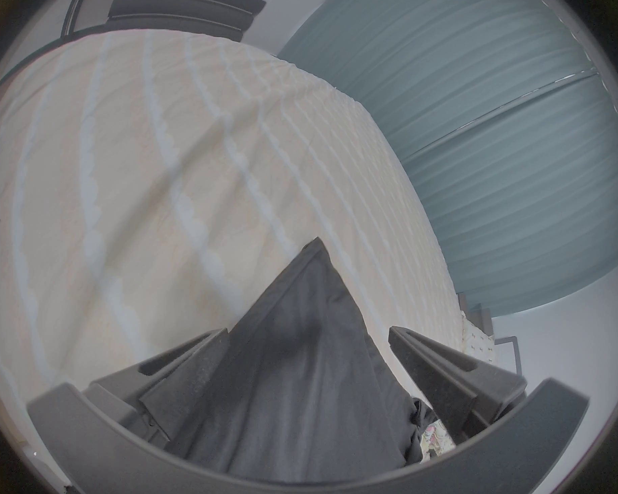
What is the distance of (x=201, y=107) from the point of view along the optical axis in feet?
0.498

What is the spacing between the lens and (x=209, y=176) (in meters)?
0.145

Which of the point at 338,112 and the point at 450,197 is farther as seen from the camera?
the point at 450,197

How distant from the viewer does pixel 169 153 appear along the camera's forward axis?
119mm

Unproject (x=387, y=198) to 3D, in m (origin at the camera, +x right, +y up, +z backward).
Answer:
(0.222, 0.137, -0.461)

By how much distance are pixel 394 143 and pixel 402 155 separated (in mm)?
111

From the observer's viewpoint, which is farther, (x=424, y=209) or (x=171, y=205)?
(x=424, y=209)

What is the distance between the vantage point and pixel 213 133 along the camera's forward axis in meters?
0.154

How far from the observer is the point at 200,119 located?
147 millimetres

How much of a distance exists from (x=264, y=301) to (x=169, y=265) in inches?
3.17

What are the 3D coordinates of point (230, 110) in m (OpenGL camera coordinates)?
(-0.101, 0.176, -0.176)

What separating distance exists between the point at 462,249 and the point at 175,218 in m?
1.697

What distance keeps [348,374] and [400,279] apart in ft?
0.827

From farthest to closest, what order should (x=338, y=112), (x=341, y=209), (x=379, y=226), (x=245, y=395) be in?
(x=338, y=112) → (x=379, y=226) → (x=341, y=209) → (x=245, y=395)

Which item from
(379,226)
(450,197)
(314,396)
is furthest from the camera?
(450,197)

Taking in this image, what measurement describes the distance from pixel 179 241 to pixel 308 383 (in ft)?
0.543

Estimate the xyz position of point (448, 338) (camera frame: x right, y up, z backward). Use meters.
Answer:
(0.600, -0.392, -0.576)

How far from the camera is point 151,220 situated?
10.3 centimetres

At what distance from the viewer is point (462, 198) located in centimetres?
100.4

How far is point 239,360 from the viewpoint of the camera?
112mm

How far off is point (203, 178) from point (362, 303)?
246mm

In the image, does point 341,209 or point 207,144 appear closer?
point 207,144

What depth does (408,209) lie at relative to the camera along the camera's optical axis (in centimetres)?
61.0
